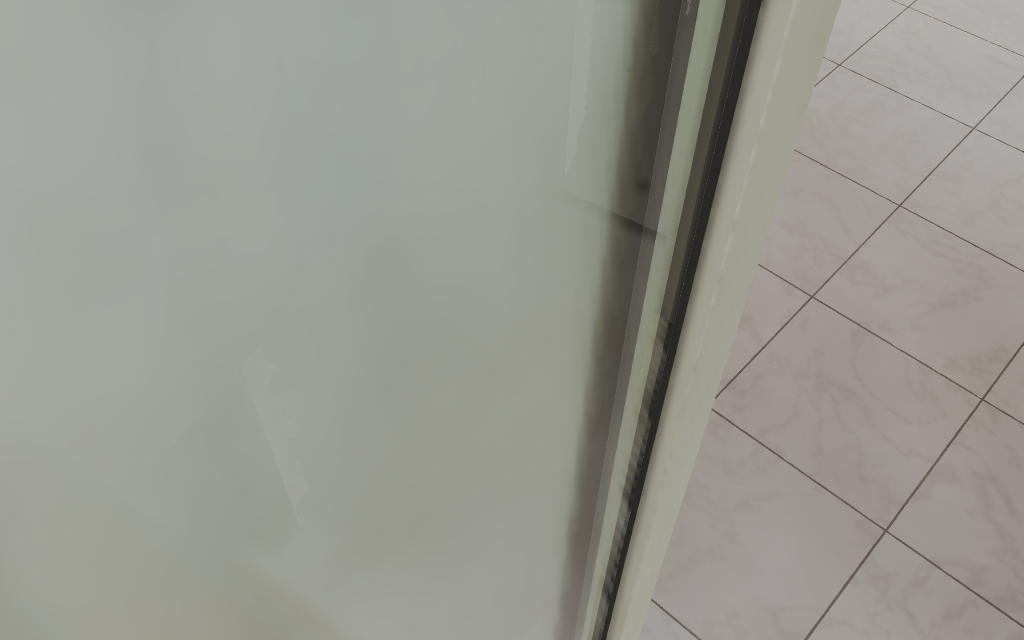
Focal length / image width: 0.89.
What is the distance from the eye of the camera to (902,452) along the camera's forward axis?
180.8cm

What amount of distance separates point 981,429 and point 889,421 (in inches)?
7.09

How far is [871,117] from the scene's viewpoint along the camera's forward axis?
2.455 meters

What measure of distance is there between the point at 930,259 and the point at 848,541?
78.5 cm

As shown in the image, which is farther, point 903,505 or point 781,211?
point 781,211

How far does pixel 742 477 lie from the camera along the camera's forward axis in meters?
1.770

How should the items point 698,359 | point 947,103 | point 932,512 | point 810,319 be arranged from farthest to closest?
1. point 947,103
2. point 810,319
3. point 932,512
4. point 698,359

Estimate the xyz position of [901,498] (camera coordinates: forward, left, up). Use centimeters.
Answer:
(174.5, -73.5, -33.7)

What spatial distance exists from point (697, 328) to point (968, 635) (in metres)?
1.378

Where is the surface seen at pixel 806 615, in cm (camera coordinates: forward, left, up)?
(160.1, -51.0, -51.1)

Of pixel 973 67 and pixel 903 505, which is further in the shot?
pixel 973 67

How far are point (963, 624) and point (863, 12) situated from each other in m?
1.880

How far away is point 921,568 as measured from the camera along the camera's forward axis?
1.657 m

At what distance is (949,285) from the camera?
2083mm

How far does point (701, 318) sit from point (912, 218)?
1.935m

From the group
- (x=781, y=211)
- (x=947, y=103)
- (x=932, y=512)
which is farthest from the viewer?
(x=947, y=103)

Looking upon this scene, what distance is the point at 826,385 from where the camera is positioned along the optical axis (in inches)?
75.09

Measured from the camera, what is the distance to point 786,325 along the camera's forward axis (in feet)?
6.582

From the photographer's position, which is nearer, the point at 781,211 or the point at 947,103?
the point at 781,211

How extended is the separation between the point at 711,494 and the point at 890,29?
169.2 cm

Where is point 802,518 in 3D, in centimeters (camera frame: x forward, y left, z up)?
(171.7, -53.9, -36.8)

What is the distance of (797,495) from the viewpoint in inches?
68.78

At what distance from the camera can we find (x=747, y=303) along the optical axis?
2045 mm
